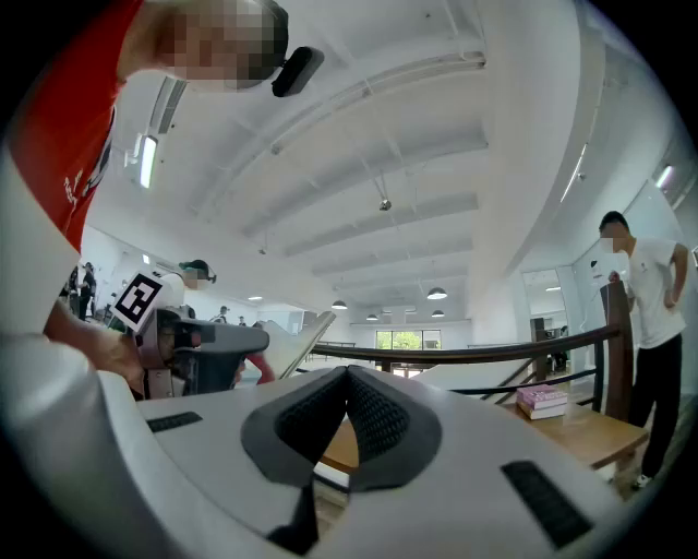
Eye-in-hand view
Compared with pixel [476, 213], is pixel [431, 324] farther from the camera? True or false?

True

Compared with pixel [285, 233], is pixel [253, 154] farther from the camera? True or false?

False

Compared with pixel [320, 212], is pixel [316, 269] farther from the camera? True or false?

True

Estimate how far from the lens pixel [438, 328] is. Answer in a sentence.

Pixel [438, 328] is at a depth of 592 cm.

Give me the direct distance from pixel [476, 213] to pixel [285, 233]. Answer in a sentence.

distance from pixel [476, 213] to pixel [285, 233] is roughly 474 cm

